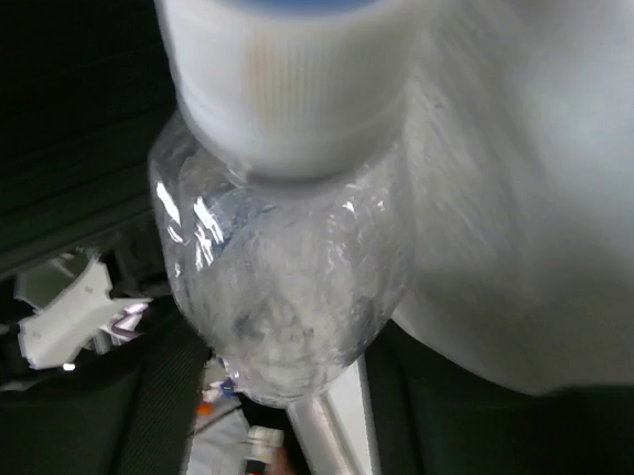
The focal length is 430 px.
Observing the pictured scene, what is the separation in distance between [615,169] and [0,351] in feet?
2.28

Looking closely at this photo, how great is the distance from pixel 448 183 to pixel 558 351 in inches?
1.65

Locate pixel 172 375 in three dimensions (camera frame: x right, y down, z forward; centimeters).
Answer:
(-3.3, 3.2, 9.7)

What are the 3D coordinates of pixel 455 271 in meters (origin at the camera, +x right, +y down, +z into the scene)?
(0.035, 0.009, 0.110)

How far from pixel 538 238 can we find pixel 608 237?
0.01m

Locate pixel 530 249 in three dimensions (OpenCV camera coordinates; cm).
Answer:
(4.1, 0.2, 8.3)

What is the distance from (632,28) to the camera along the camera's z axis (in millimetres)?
54

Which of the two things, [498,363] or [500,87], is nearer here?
[500,87]

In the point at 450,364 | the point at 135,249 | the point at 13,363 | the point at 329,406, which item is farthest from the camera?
the point at 13,363

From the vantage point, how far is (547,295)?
0.08 meters

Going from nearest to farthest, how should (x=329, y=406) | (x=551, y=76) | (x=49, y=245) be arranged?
(x=551, y=76)
(x=49, y=245)
(x=329, y=406)

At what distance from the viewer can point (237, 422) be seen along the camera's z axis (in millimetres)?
1104

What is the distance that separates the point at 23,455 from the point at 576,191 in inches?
3.40

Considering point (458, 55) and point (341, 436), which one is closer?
point (458, 55)

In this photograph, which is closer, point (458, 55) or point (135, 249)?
point (458, 55)

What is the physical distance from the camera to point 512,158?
8.0cm

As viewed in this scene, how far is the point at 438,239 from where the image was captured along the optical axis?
0.11 meters

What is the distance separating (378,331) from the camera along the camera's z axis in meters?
0.11

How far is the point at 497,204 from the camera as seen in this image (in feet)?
0.29

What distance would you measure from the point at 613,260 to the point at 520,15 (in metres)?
0.04

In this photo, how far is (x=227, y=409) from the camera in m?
1.12

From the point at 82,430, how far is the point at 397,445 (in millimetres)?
57

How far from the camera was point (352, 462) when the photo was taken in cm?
37.8
